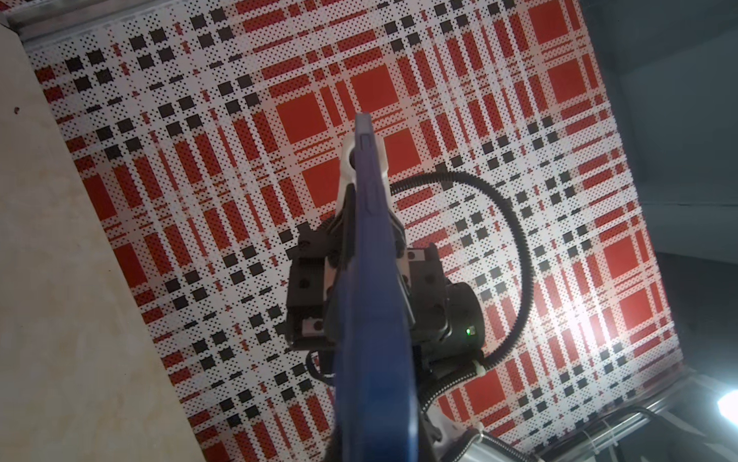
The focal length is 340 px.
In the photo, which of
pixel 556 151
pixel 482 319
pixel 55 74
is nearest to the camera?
pixel 482 319

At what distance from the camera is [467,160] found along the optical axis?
0.646 metres

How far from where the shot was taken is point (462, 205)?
651 mm

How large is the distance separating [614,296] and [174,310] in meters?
0.856

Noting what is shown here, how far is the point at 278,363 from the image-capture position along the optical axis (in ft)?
2.068

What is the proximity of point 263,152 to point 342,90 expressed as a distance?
174 millimetres

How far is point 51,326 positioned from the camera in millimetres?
375

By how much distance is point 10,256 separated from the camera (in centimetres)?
35.7

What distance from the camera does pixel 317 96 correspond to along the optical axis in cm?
60.3

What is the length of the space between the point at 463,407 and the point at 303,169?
528mm

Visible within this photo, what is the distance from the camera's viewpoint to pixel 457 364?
299 millimetres

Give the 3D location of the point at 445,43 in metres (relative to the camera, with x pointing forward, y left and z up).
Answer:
(0.625, -0.145, 0.328)

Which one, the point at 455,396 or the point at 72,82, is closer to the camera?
the point at 72,82

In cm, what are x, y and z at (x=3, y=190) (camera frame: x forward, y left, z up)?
(37.8, 39.0, 4.1)

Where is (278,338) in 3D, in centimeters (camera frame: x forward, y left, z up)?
(62.8, 16.0, -17.9)

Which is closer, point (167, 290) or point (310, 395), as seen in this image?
point (167, 290)

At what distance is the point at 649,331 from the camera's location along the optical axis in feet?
2.403

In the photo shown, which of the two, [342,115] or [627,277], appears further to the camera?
[627,277]

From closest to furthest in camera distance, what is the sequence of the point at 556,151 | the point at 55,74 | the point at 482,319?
the point at 482,319 → the point at 55,74 → the point at 556,151

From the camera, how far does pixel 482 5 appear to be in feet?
2.062

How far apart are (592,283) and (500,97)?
15.97 inches

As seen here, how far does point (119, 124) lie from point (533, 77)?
74.3 cm

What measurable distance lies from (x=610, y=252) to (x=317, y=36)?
70.4cm
